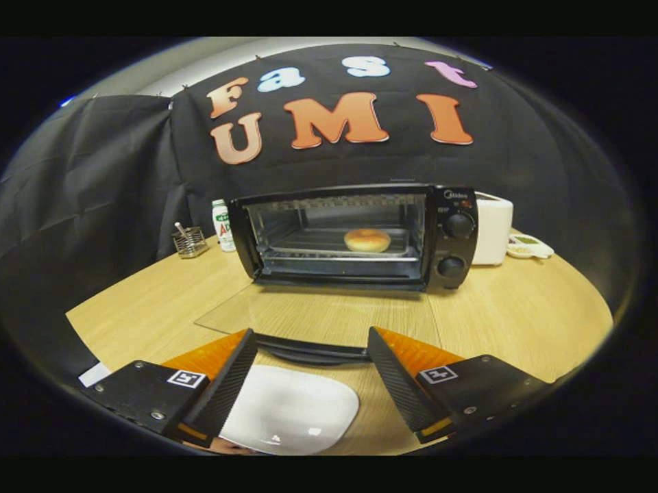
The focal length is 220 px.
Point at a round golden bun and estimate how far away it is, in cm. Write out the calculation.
Location: (367, 239)
Edge pixels: (344, 239), (390, 242)
Span in the image = √((390 − 344)² + (242 − 239)²) = 46 px
True span ≈ 7.4 cm
Distance = focal length × true span ÷ span in the image = 220 × 7.4 ÷ 46 = 35.4 cm
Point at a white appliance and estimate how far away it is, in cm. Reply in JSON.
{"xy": [493, 229], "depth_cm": 30.2}
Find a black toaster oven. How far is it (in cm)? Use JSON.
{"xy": [444, 236], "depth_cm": 24.0}
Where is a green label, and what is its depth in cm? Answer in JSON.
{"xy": [222, 224], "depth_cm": 64.9}
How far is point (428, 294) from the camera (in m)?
0.303
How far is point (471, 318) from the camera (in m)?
0.224
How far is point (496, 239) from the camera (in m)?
0.306
